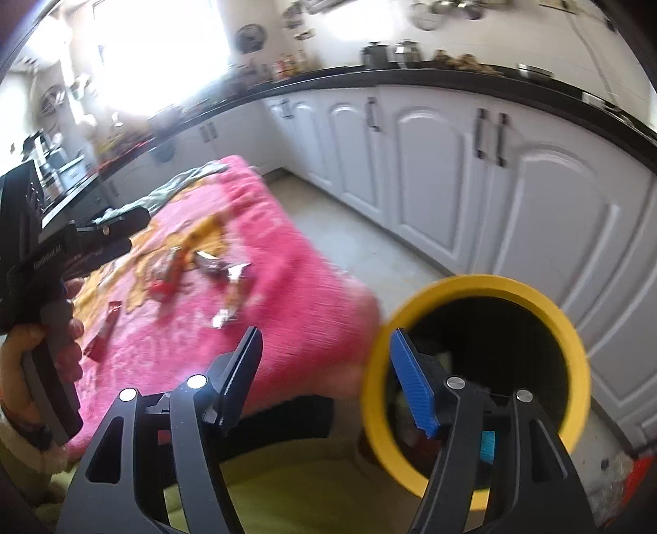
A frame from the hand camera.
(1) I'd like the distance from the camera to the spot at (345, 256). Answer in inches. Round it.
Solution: 45 inches.
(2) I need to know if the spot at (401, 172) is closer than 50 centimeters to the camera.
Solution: No.
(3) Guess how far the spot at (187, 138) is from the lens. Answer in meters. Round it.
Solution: 1.35 meters.
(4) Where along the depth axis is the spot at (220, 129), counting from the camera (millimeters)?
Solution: 1448 millimeters.
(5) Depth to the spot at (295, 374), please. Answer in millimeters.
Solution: 205 millimeters.
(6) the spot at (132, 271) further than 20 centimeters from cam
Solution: Yes.
